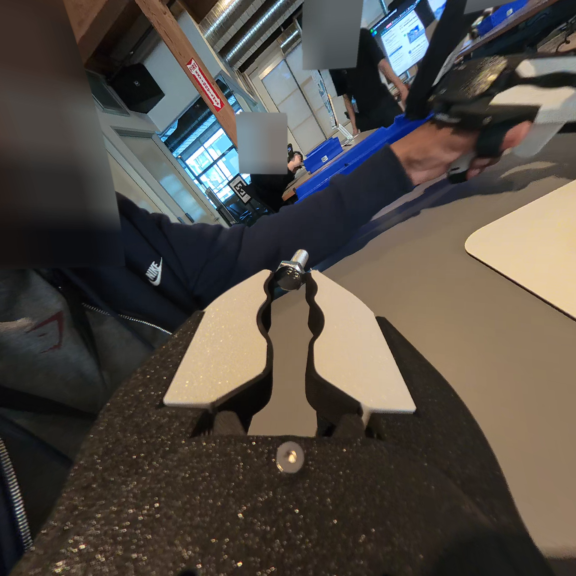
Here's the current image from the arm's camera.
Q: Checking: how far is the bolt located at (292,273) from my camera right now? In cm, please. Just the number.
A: 13.4
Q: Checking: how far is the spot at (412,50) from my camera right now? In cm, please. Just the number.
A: 430.4
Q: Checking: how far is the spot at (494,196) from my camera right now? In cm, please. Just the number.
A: 28.4
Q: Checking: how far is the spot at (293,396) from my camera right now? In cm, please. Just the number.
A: 23.1
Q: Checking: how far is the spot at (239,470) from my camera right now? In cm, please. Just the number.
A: 4.8
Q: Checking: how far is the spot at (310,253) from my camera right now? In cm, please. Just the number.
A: 38.1
